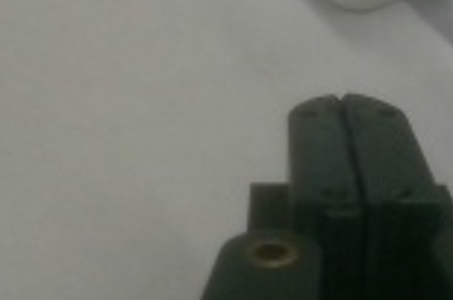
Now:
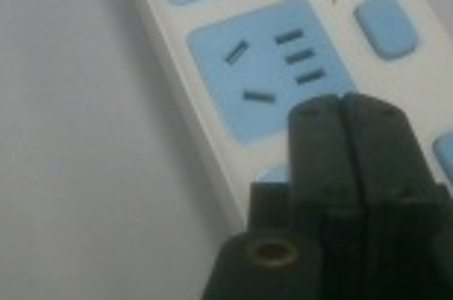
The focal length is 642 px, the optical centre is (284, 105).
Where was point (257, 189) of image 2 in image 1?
on the gripper
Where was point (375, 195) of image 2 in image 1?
on the gripper
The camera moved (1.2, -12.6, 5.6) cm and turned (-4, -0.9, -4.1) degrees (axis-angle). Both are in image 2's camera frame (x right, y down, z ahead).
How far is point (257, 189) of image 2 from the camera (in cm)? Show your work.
Match in image 1: it moves with the camera, so can't triangulate
Depth by eye ≈ 9.2 cm
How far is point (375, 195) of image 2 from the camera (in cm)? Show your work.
Match in image 1: it moves with the camera, so can't triangulate
Depth by eye ≈ 8.3 cm
